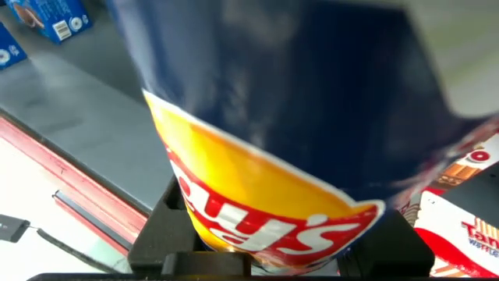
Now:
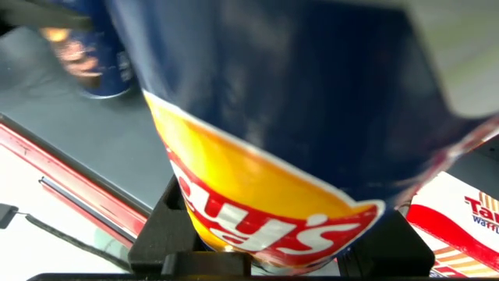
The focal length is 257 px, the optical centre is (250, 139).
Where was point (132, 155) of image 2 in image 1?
[157, 176]
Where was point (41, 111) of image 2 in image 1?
[74, 133]
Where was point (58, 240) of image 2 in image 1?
[67, 255]
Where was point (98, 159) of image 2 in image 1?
[126, 179]
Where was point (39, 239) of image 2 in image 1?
[48, 254]
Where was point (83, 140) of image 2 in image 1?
[112, 160]
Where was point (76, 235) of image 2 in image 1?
[85, 250]
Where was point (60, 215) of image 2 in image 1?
[70, 230]
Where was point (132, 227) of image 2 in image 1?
hidden
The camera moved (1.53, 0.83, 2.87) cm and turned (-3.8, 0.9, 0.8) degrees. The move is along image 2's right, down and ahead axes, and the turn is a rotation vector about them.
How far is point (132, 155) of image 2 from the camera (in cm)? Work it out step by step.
In image 1: (157, 176)
Lens distortion: small
Without the rotation = (157, 176) rotated by (3.8, -0.9, -0.8) degrees = (154, 160)
Parallax in x = 154 - 132 = 22 px
Pixels from centre = 154 - 250 = -96 px
Depth = (focal length * move right - pixels from centre * move ahead) / parallax = (257 * 1.53 - (-96) * 2.87) / 22 = (393.21 - (-275.52)) / 22 = 668.73 / 22 = 30.4 cm
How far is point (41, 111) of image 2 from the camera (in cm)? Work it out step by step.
In image 1: (74, 133)
Lens distortion: small
Without the rotation = (74, 133) rotated by (3.8, -0.9, -0.8) degrees = (67, 118)
Parallax in x = 67 - 41 = 26 px
Pixels from centre = 67 - 250 = -183 px
Depth = (focal length * move right - pixels from centre * move ahead) / parallax = (257 * 1.53 - (-183) * 2.87) / 26 = (393.21 - (-525.21)) / 26 = 918.42 / 26 = 35.3 cm
